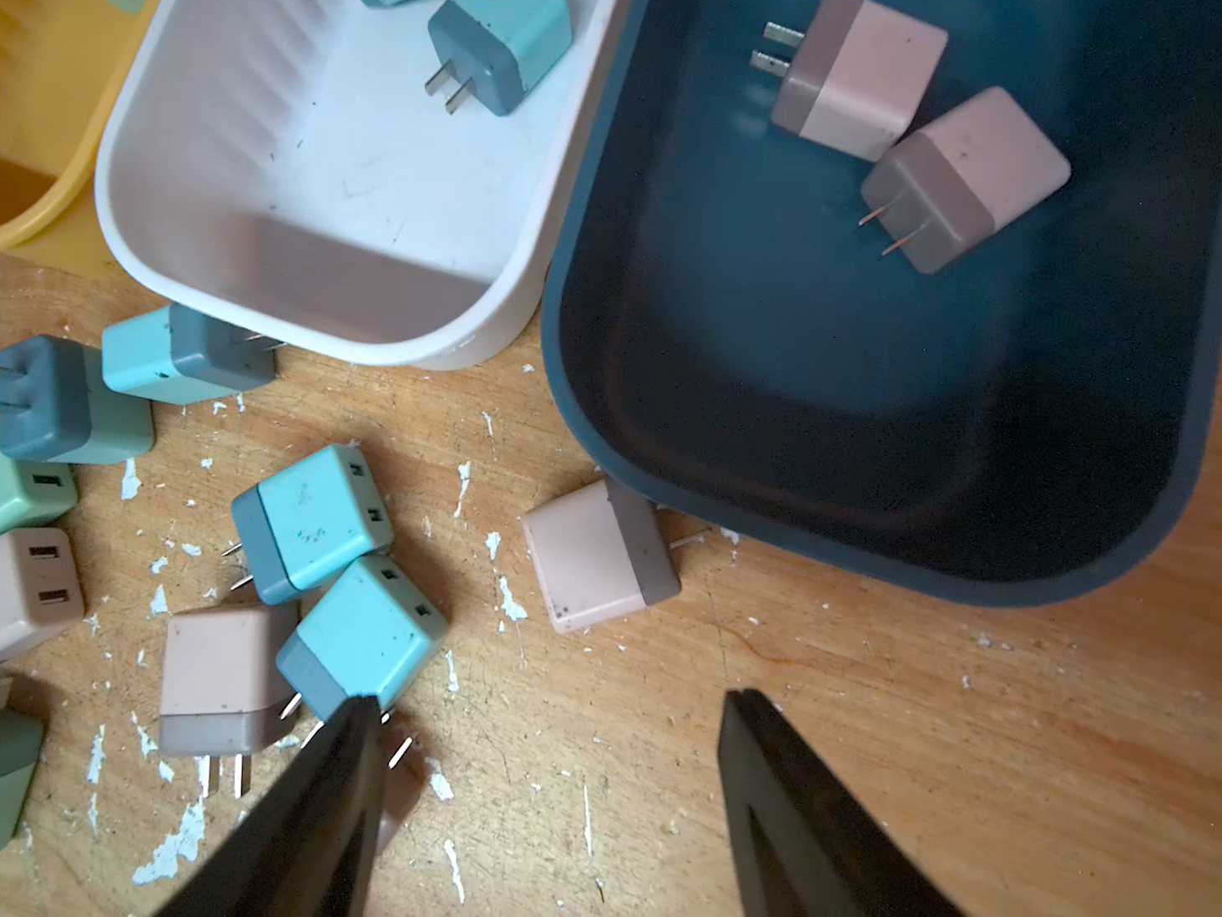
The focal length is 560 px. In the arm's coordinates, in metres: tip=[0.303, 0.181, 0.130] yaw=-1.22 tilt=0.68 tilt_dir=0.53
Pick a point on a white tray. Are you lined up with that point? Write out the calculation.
White tray: pixel (343, 219)
Going straight down, the gripper lands at: (594, 629)
Offset right in the image ≈ -0.112 m
Offset up in the image ≈ 0.156 m
Image right, in the arm's axes = (cos(yaw), sin(yaw)) = (cos(-1.22), sin(-1.22)) = (0.344, -0.939)
Image up, in the arm's axes = (-sin(yaw), cos(yaw)) = (0.939, 0.344)
Move = offset right × image right + offset up × image up = -0.112 × (0.344, -0.939) + 0.156 × (0.939, 0.344) = (0.108, 0.159) m
New position = tip + move = (0.303, 0.181) + (0.108, 0.159) = (0.411, 0.340) m
Distance to move = √(0.108² + 0.159²) = 0.192 m
Lined up (within 0.02 m)? 0.192 ≥ 0.02, so no
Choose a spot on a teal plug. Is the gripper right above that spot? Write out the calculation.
Teal plug: pixel (498, 31)
Going straight down, the gripper lands at: (594, 629)
Offset right in the image ≈ -0.035 m
Offset up in the image ≈ 0.210 m
Image right, in the arm's axes = (cos(yaw), sin(yaw)) = (cos(-1.22), sin(-1.22)) = (0.344, -0.939)
Image up, in the arm's axes = (-sin(yaw), cos(yaw)) = (0.939, 0.344)
Move = offset right × image right + offset up × image up = -0.035 × (0.344, -0.939) + 0.210 × (0.939, 0.344) = (0.185, 0.105) m
New position = tip + move = (0.303, 0.181) + (0.185, 0.105) = (0.488, 0.286) m
Distance to move = √(0.185² + 0.105²) = 0.213 m
Lined up (within 0.02 m)? 0.213 ≥ 0.02, so no
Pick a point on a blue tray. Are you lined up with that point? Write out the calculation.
Blue tray: pixel (955, 431)
Going straight down, the gripper lands at: (594, 629)
Offset right in the image ≈ 0.127 m
Offset up in the image ≈ 0.063 m
Image right, in the arm's axes = (cos(yaw), sin(yaw)) = (cos(-1.22), sin(-1.22)) = (0.344, -0.939)
Image up, in the arm's axes = (-sin(yaw), cos(yaw)) = (0.939, 0.344)
Move = offset right × image right + offset up × image up = 0.127 × (0.344, -0.939) + 0.063 × (0.939, 0.344) = (0.103, -0.098) m
New position = tip + move = (0.303, 0.181) + (0.103, -0.098) = (0.406, 0.083) m
Distance to move = √(0.103² + (-0.098)²) = 0.142 m
Lined up (within 0.02 m)? 0.142 ≥ 0.02, so no
